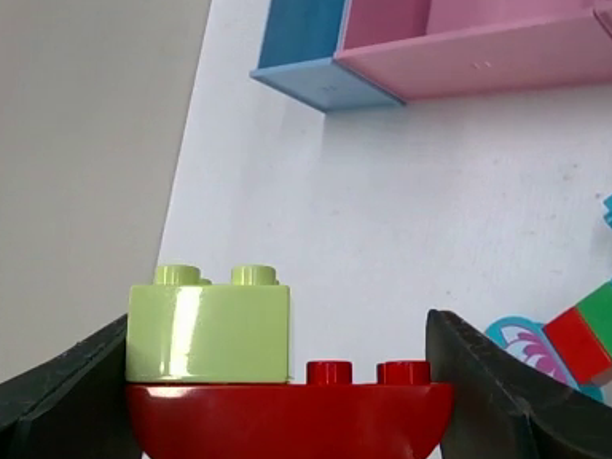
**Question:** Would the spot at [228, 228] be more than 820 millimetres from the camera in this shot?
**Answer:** No

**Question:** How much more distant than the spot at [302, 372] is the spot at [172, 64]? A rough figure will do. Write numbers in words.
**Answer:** One hundred forty-nine millimetres

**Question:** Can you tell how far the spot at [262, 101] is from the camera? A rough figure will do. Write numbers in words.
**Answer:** Five hundred twenty-seven millimetres

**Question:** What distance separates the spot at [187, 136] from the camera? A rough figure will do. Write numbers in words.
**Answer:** Five hundred ninety-one millimetres

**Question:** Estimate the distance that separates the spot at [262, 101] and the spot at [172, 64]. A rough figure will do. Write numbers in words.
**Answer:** One hundred thirteen millimetres

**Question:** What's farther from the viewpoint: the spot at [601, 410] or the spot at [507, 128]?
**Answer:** The spot at [507, 128]

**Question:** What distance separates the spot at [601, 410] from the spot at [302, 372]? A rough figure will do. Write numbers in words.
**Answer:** Three hundred sixty-two millimetres

